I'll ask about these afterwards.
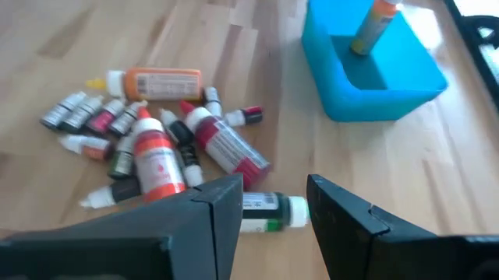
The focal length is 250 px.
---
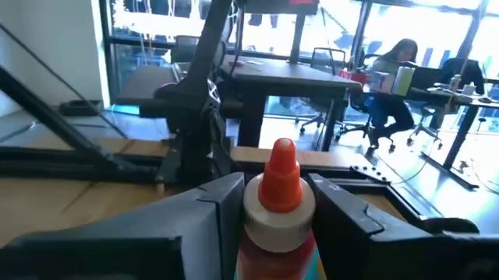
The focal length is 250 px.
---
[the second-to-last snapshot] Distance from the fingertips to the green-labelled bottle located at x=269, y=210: 11cm.
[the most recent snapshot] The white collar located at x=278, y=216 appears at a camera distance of 9cm.
